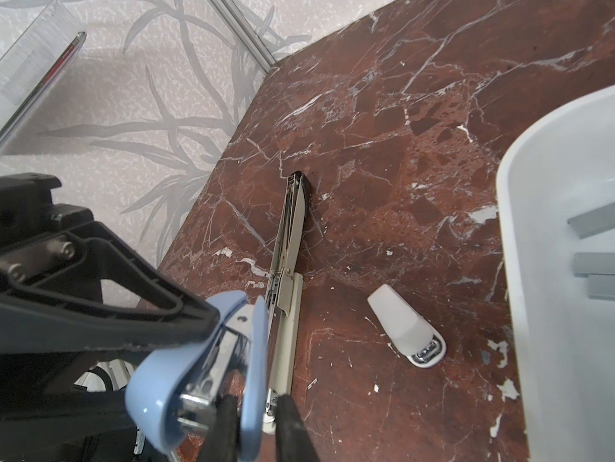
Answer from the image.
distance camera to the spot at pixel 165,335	0.08 metres.
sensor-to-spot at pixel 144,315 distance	0.09 metres.
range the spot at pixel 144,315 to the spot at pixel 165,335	0.01 metres.
